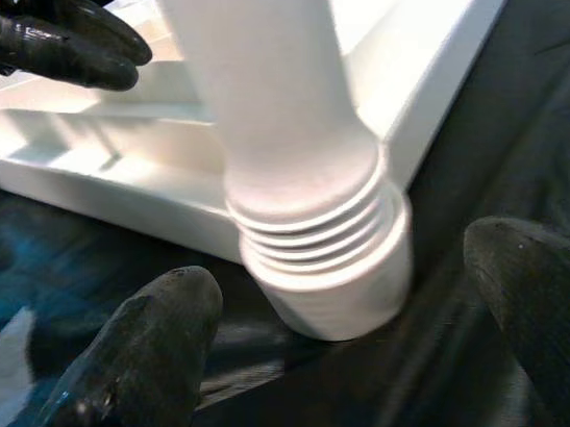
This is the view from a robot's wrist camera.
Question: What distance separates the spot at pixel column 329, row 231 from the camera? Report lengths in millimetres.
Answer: 117 millimetres

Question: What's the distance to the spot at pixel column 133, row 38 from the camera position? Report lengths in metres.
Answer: 0.25 metres

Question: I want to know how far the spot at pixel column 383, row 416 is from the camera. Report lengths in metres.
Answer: 0.13 metres

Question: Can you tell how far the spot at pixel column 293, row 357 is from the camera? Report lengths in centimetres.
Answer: 16 centimetres

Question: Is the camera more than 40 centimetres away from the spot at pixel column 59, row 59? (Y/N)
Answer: N

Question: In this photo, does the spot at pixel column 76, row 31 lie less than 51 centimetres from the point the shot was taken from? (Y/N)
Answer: Y

